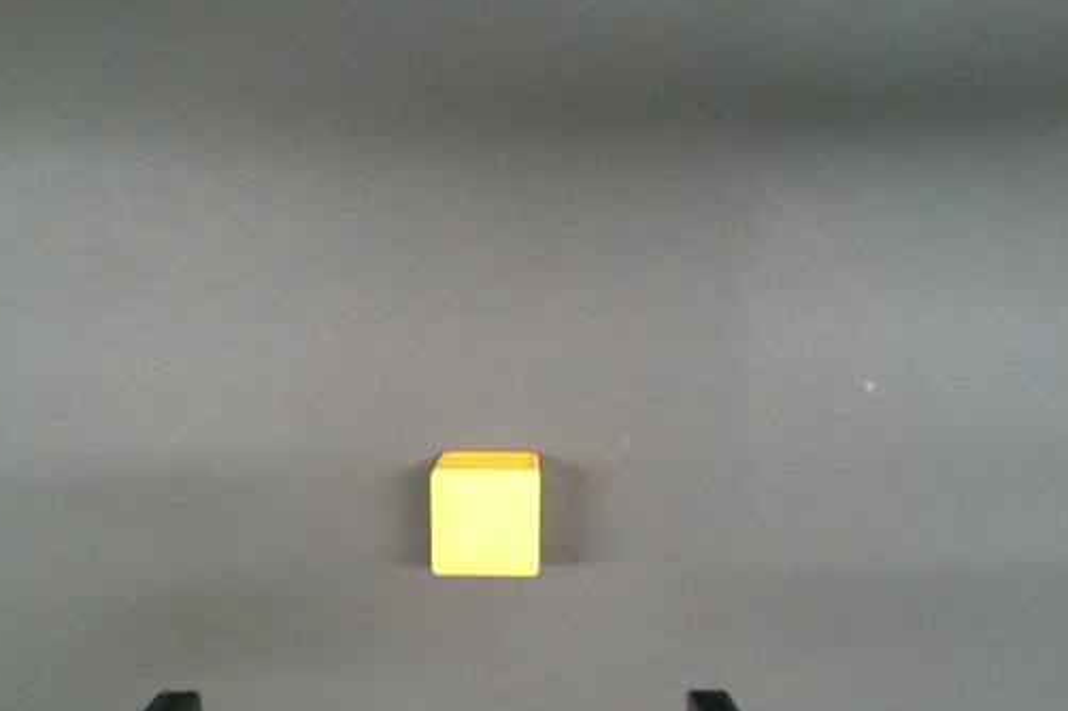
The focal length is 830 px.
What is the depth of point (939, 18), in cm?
38.6
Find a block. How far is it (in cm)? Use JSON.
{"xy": [484, 490], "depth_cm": 38.1}
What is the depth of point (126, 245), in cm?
41.3
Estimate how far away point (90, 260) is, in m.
0.415
